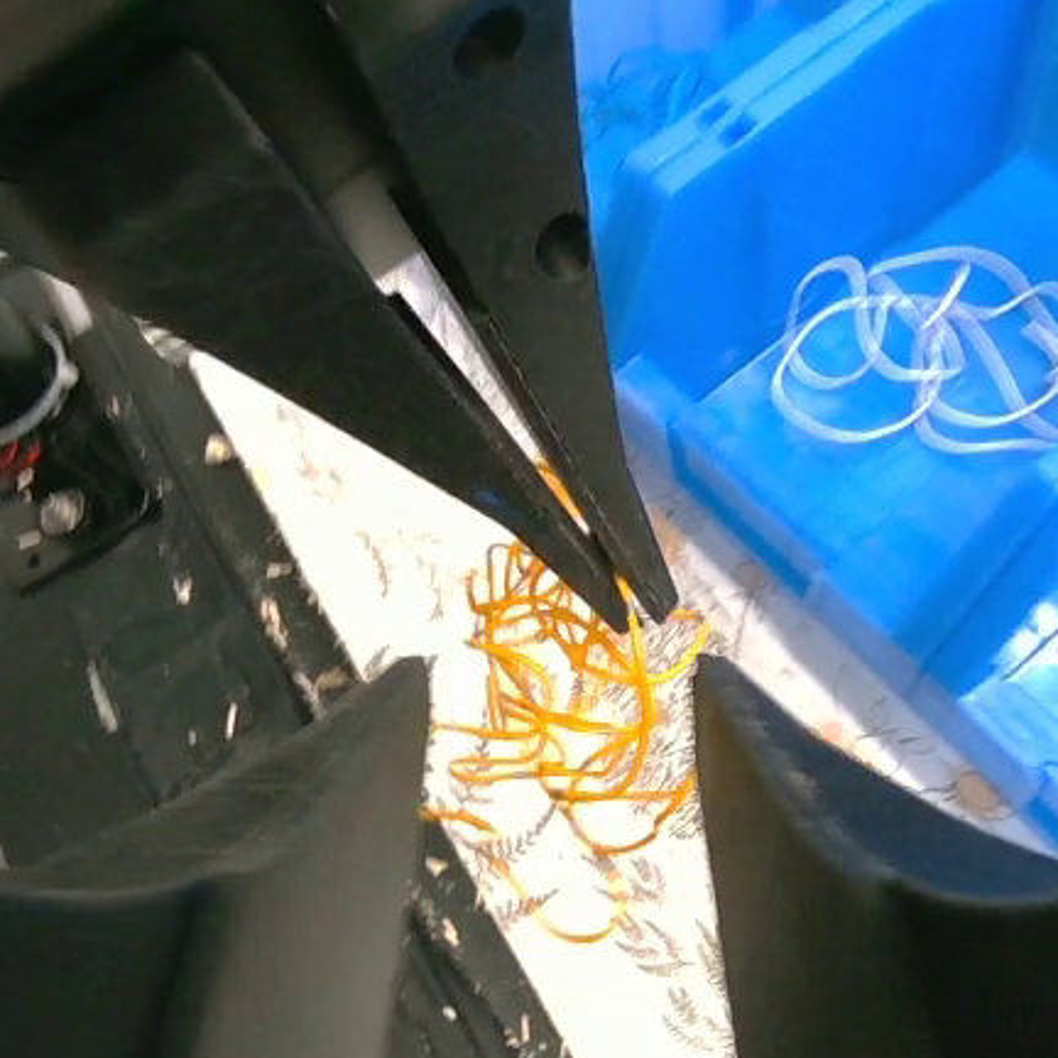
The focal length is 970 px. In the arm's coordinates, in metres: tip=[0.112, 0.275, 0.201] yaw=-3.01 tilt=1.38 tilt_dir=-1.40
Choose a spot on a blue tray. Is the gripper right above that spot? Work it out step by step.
Blue tray: pixel (1034, 111)
Where the gripper would land: (667, 889)
Error right in the picture ≈ 0.164 m
Error up in the picture ≈ 0.288 m
Picture right, in the arm's axes = (cos(yaw), sin(yaw)) = (cos(-3.01), sin(-3.01)) = (-0.991, -0.131)
Picture up, in the arm's axes = (-sin(yaw), cos(yaw)) = (0.131, -0.991)
Move = error right × picture right + error up × picture up = 0.164 × (-0.991, -0.131) + 0.288 × (0.131, -0.991) = (-0.125, -0.307) m
Goal = tip + move = (0.112, 0.275) + (-0.125, -0.307) = (-0.013, -0.032) m
Distance to move = √((-0.125)² + (-0.307)²) = 0.331 m
Lined up (within 0.02 m)? 0.331 ≥ 0.02, so no
